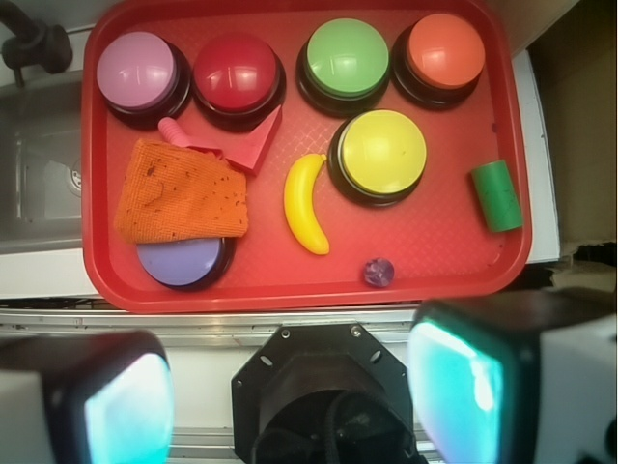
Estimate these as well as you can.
[request] Please tell me the depth of the spot at (300, 306) as seen from the camera.
A: 108.8 cm
B: 213.6 cm
C: 55.5 cm
D: 28.3 cm
[reply] D: 28.3 cm
[request] 18 cm: is the spot at (179, 195) farther than that from the camera?
A: Yes
B: No
[reply] A: Yes
[request] How far from the camera would you say the spot at (152, 16) is?
A: 13.6 cm
B: 29.8 cm
[reply] B: 29.8 cm
[request] Please tell me the depth of the spot at (474, 223) as seen from the camera.
A: 55.6 cm
B: 16.1 cm
C: 29.9 cm
D: 8.6 cm
[reply] C: 29.9 cm
[request] Find the depth of the spot at (36, 111).
A: 14.7 cm
B: 29.7 cm
C: 59.8 cm
[reply] B: 29.7 cm
[request] Distance of the spot at (219, 423) from the lens?
A: 43.9 cm
B: 67.8 cm
C: 28.4 cm
[reply] C: 28.4 cm
